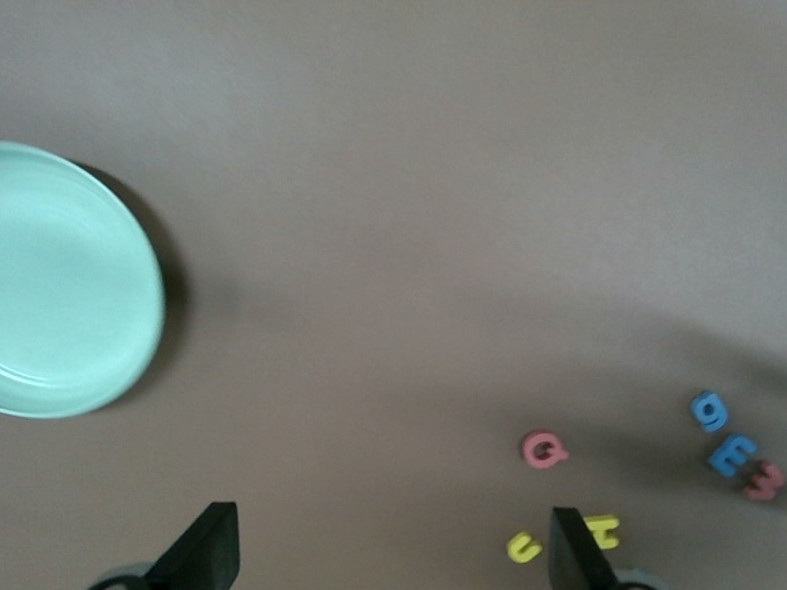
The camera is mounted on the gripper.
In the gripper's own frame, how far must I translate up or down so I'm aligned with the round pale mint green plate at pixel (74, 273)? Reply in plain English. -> The gripper should go 0.087 m up.
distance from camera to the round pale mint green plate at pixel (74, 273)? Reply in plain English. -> About 0.398 m.
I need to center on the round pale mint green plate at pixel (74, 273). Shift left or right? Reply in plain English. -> That's left.
